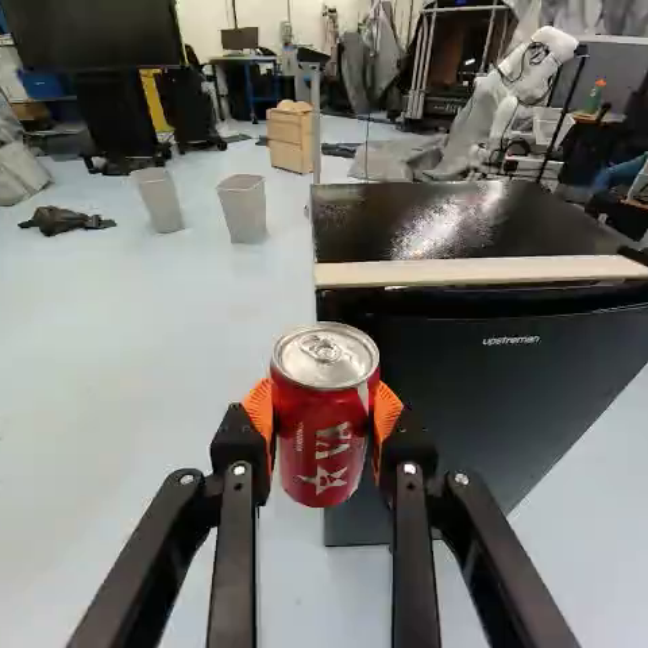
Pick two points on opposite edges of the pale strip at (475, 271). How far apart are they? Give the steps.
True size ≈ 42.5 cm
Edges: (315, 276), (645, 266)
Size in the image = √((645 - 315)² + (276 - 266)²) = 330 px
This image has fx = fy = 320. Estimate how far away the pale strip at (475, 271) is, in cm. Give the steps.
Distance = focal length × true size / size in the image = 320 × 42.5 / 330 = 41.2 cm
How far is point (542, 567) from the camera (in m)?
0.84
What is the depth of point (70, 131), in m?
4.18
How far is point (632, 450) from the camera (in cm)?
108.2
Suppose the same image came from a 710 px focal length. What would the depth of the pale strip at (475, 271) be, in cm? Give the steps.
Distance = focal length × true size / size in the image = 710 × 42.5 / 330 = 91.4 cm
